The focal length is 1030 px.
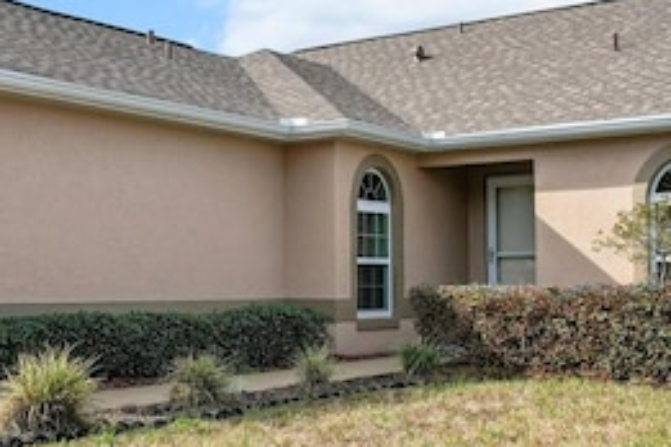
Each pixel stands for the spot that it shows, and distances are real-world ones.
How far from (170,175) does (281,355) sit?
302cm

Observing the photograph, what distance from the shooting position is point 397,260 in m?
17.3

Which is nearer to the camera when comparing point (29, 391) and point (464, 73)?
point (29, 391)

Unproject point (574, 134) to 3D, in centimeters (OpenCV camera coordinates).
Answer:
(366, -139, 1659)

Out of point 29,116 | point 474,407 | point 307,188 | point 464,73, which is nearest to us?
point 474,407

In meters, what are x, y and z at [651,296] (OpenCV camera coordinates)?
(3.72, 0.87, 12.93)

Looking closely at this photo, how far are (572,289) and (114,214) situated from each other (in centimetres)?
597

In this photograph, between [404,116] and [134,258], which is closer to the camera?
[134,258]

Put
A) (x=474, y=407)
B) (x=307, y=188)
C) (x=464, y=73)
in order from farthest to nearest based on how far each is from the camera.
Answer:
(x=464, y=73) > (x=307, y=188) > (x=474, y=407)

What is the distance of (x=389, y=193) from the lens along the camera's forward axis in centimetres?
1736

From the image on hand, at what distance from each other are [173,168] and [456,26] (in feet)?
30.6

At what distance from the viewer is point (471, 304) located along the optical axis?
13934mm

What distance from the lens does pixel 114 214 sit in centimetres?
1355

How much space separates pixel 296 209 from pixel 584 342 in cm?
528

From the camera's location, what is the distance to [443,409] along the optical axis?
34.0 feet

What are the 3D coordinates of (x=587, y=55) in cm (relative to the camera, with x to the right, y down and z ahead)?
(441, -300, 1893)

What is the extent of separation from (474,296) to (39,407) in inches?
276

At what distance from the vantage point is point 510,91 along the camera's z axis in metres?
18.4

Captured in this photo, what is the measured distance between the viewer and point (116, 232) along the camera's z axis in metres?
13.6

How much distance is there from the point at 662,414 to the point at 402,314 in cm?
743

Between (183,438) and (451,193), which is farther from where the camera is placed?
(451,193)

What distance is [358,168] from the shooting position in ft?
54.5

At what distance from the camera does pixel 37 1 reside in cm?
1659
